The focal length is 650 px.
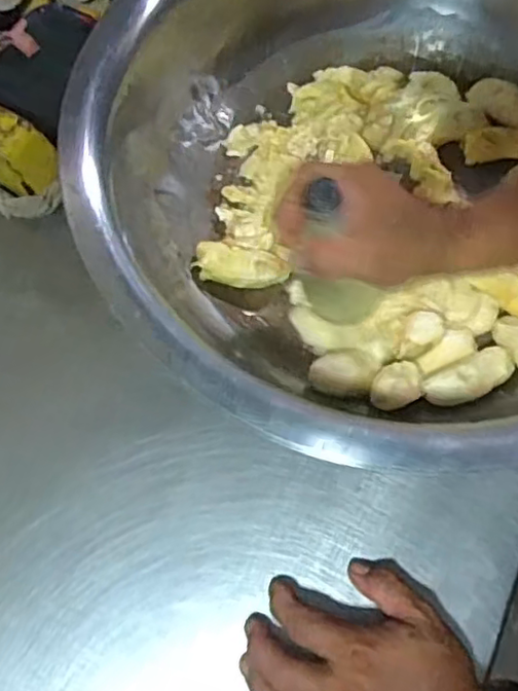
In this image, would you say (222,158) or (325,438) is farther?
(222,158)

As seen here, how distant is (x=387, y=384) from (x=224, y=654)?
0.729 feet

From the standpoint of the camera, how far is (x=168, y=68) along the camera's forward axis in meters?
0.580

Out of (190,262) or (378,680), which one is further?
(190,262)

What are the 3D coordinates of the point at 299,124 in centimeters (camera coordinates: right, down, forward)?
(4.0, -21.8, 62.4)

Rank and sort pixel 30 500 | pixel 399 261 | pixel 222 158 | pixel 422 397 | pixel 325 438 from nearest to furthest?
pixel 325 438
pixel 399 261
pixel 422 397
pixel 30 500
pixel 222 158

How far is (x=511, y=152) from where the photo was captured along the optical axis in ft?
1.915

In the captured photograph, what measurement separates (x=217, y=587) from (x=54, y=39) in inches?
21.94

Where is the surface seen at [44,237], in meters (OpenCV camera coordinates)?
(-0.203, -0.105, 0.629)

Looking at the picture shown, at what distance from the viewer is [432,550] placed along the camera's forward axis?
506 mm

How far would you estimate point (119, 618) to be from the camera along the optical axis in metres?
0.513

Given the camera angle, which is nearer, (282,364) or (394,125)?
(282,364)

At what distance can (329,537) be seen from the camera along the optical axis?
1.693ft

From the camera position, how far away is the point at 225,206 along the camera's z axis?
59.7 cm

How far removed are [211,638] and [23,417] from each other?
0.238 meters

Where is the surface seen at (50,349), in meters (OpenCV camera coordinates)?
(-0.185, 0.001, 0.605)

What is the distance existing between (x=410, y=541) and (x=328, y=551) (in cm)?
6.2

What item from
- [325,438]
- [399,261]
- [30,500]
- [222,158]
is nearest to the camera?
[325,438]

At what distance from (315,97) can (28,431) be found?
40.7cm

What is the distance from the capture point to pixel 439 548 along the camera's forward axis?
0.506 m

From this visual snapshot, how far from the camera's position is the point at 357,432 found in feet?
1.294

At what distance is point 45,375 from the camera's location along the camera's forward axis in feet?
1.957

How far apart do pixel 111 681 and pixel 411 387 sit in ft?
0.971
